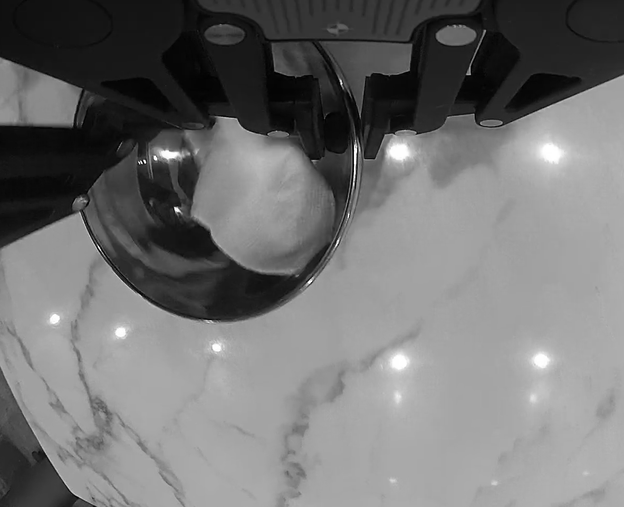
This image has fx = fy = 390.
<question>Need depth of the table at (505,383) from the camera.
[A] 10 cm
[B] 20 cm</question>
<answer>[B]</answer>
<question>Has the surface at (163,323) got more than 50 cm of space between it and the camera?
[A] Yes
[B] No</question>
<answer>[B]</answer>
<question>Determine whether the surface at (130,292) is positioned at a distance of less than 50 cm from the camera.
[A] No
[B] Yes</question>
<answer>[B]</answer>
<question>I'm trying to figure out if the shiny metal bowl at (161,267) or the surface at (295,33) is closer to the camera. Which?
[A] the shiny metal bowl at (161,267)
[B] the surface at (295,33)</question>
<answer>[B]</answer>
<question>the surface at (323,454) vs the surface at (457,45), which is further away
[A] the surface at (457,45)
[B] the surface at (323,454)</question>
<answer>[B]</answer>
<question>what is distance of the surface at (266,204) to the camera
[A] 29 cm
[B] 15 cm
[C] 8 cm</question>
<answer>[B]</answer>
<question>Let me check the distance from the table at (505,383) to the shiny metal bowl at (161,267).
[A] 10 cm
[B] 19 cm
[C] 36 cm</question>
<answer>[B]</answer>
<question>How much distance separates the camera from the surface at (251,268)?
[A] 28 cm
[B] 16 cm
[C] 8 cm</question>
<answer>[B]</answer>
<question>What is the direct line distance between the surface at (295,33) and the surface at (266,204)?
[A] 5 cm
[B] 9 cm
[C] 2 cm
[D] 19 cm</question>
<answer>[B]</answer>
